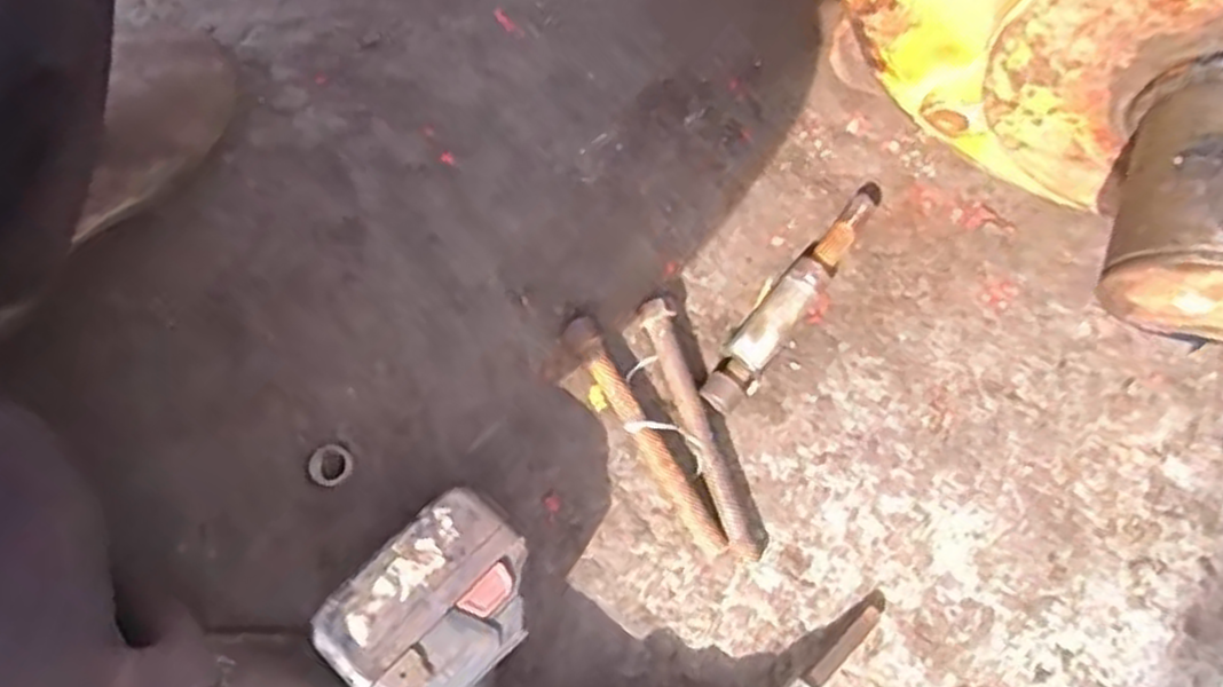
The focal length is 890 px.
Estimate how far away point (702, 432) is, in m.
0.531
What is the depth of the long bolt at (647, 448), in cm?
54.3
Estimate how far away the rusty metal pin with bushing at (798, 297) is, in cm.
55.3
